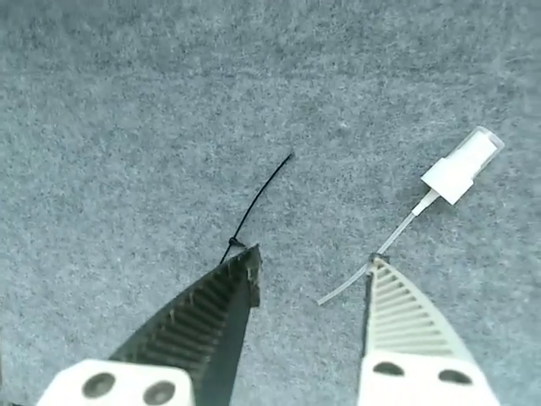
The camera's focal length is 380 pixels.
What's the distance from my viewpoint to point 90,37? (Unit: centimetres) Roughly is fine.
27 centimetres.
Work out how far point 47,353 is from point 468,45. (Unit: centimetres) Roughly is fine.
40 centimetres.
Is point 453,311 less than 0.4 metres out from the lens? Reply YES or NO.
YES.
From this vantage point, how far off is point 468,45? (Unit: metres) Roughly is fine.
0.21 metres.
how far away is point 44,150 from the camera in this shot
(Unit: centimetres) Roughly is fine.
30 centimetres.
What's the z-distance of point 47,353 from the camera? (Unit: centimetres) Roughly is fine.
35 centimetres.
